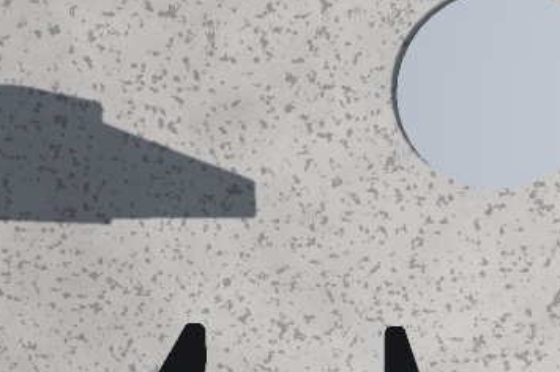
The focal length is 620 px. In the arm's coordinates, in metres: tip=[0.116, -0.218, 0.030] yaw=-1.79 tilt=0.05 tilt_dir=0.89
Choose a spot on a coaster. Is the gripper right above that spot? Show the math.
Coaster: at (500, 89)
Where the gripper would land: (316, 224)
Gap right in the picture ≈ 0.077 m
Gap up in the picture ≈ 0.064 m
Picture right, in the arm's axes = (cos(yaw), sin(yaw)) = (cos(-1.79), sin(-1.79)) = (-0.217, -0.976)
Picture up, in the arm's axes = (-sin(yaw), cos(yaw)) = (0.976, -0.217)
Move = gap right * picture right + gap up * picture up = 0.077 * (-0.217, -0.976) + 0.064 * (0.976, -0.217) = (0.046, -0.089) m
New position = tip + move = (0.116, -0.218) + (0.046, -0.089) = (0.162, -0.307) m
Length of the move = sqrt(0.046^2 + (-0.089)^2) = 0.100 m
Lined up (within 0.02 m)? 0.100 >= 0.02, so no
